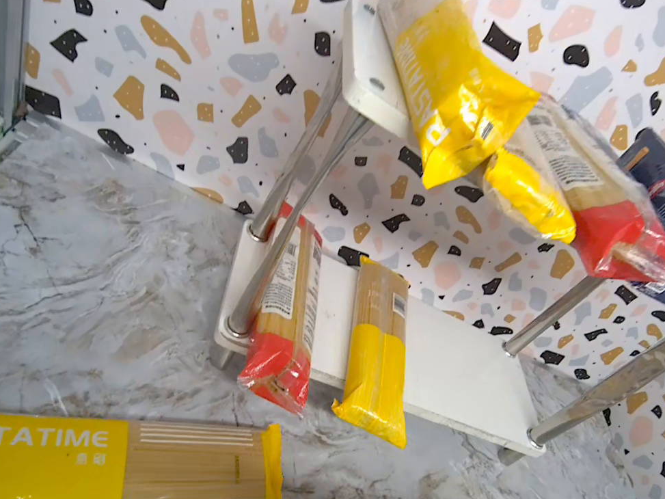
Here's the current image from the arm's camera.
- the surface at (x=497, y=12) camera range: 60 cm
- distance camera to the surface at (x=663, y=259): 34 cm
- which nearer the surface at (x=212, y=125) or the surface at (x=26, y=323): the surface at (x=26, y=323)
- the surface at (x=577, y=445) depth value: 79 cm
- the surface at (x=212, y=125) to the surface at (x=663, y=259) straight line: 58 cm
